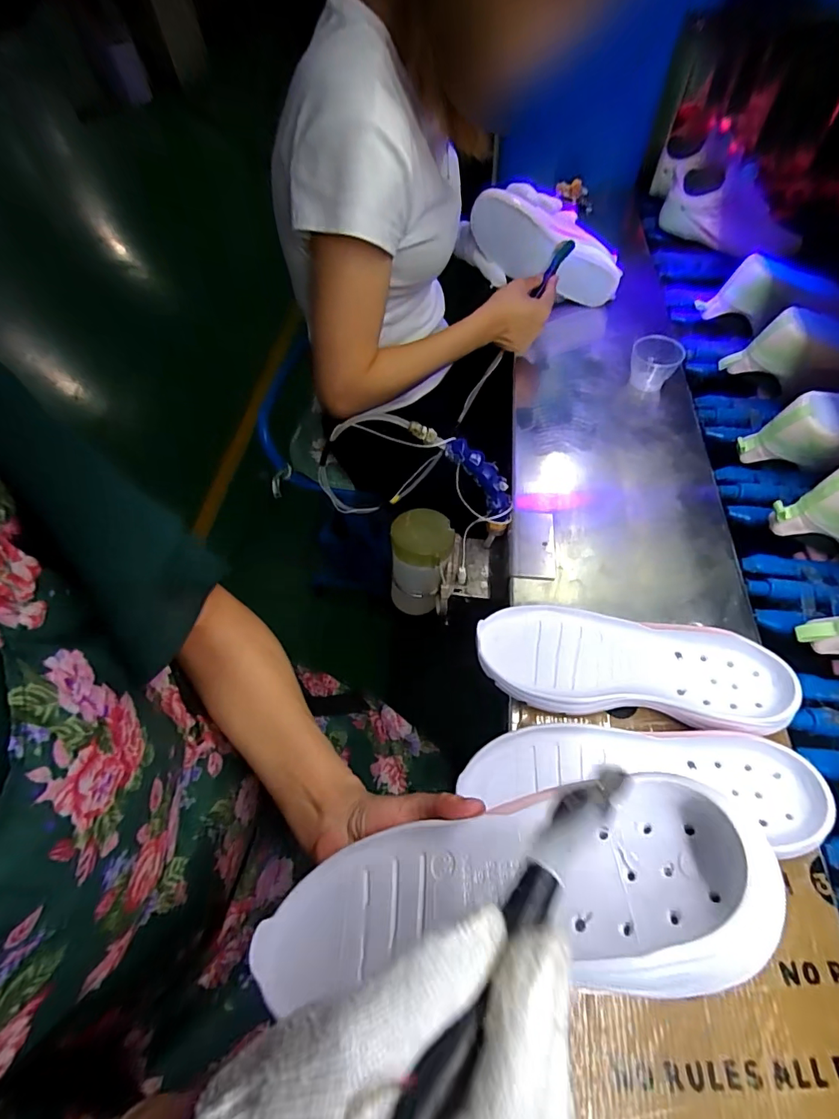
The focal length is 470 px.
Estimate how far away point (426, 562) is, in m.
0.538
